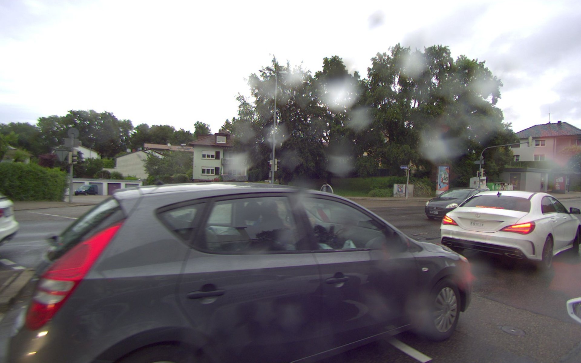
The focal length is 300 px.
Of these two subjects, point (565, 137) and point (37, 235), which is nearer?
point (37, 235)

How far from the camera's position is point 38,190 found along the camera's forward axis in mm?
5222

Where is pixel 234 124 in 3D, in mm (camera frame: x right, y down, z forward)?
(-6469, -6375, 33284)

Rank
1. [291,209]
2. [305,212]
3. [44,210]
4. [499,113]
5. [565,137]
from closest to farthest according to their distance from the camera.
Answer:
[291,209] → [305,212] → [44,210] → [499,113] → [565,137]

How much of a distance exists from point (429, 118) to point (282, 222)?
34.0m

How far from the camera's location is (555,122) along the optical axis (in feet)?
201

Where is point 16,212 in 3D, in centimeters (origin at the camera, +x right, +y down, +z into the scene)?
(-459, 46, 495)

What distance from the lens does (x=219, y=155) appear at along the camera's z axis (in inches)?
2085

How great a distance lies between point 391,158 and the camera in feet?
112

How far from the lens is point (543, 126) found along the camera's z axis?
61797 mm

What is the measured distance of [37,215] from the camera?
512 cm

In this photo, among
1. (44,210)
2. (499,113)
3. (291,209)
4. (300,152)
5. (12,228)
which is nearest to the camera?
(291,209)

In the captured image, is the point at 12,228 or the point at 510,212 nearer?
the point at 12,228

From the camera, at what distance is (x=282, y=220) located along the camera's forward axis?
366 cm

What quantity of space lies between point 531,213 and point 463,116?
1481 inches

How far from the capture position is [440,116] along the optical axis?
3218 centimetres

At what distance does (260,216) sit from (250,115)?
31773 mm

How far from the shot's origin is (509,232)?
531 cm

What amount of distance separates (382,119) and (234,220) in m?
32.2

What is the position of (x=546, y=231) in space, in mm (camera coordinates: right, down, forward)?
(4357, 794, 5109)

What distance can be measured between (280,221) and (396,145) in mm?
31288

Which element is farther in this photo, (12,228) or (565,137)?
(565,137)

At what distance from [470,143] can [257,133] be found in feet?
94.0
